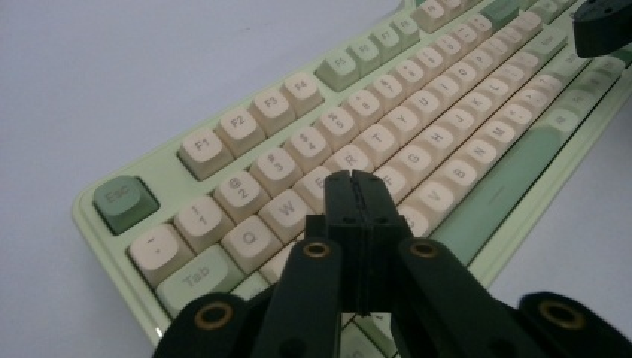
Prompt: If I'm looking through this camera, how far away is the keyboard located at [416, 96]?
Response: 17.3 cm.

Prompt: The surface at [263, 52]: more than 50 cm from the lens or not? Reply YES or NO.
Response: NO.

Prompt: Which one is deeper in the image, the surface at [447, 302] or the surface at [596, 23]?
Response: The surface at [596, 23].

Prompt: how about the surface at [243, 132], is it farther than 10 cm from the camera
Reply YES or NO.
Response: YES.

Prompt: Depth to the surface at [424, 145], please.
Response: 15.8 cm.

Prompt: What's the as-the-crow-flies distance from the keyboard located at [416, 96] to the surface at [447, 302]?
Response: 13.9 cm.

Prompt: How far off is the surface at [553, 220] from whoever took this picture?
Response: 17.1 cm.

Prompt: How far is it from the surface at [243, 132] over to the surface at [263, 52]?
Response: 11.3 cm.

